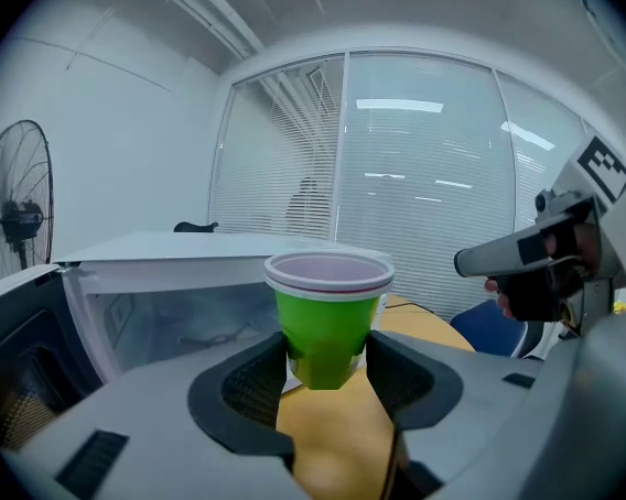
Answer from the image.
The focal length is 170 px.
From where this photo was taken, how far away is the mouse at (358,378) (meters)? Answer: Mouse not found
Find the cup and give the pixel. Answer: (327,315)
